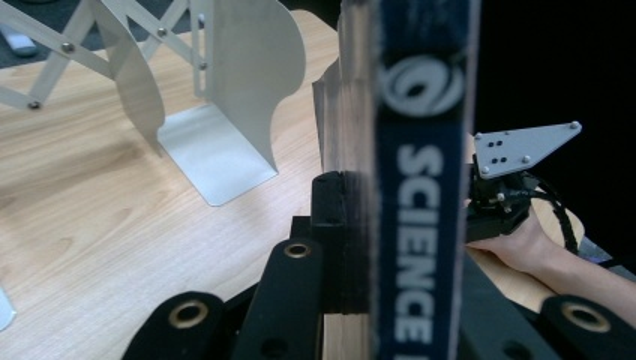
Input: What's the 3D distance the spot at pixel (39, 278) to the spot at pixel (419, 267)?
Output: Around 31.7 centimetres.
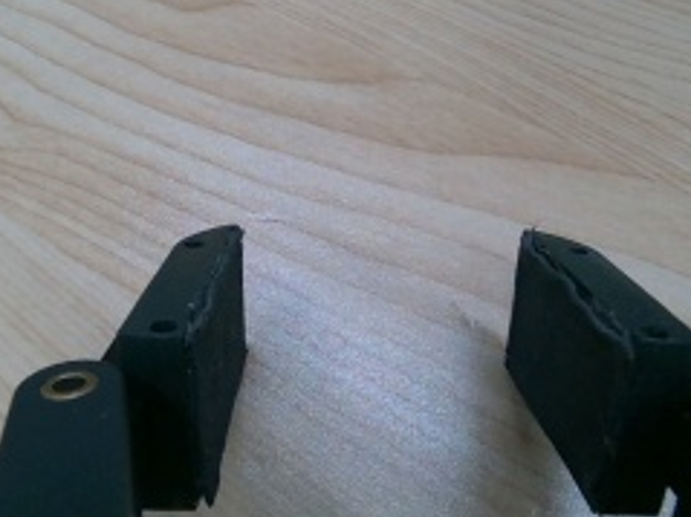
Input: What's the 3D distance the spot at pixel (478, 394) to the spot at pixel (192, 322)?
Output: Around 5.5 centimetres.
